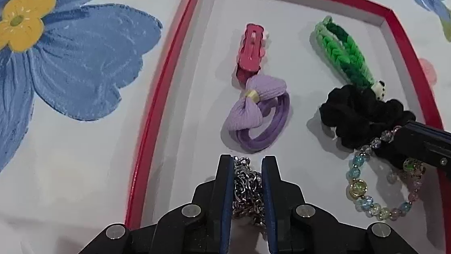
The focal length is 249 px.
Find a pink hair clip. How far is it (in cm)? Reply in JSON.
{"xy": [252, 52], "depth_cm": 18.3}
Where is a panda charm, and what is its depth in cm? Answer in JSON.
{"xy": [342, 52], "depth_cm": 19.6}
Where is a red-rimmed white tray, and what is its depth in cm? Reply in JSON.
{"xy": [161, 93], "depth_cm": 14.1}
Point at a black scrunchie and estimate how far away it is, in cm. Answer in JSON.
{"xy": [358, 116], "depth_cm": 15.3}
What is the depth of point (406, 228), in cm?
13.5
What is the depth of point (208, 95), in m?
0.166
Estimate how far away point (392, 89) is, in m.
0.207
